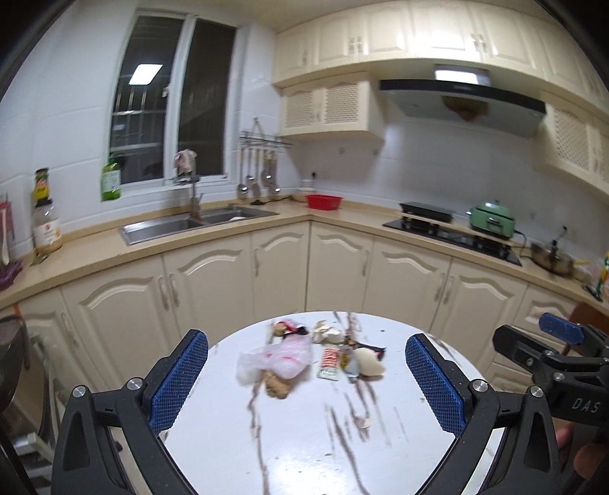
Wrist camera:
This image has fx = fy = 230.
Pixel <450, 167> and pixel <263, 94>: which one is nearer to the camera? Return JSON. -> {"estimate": "pixel <450, 167>"}
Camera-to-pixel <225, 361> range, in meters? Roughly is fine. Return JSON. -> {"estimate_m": 0.4}
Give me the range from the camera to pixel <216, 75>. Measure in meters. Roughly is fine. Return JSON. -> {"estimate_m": 1.3}
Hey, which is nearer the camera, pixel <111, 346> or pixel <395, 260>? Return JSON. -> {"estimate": "pixel <111, 346>"}
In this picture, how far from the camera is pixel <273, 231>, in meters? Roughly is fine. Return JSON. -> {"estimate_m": 1.3}
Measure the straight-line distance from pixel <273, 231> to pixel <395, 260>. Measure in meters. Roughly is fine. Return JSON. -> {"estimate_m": 0.7}
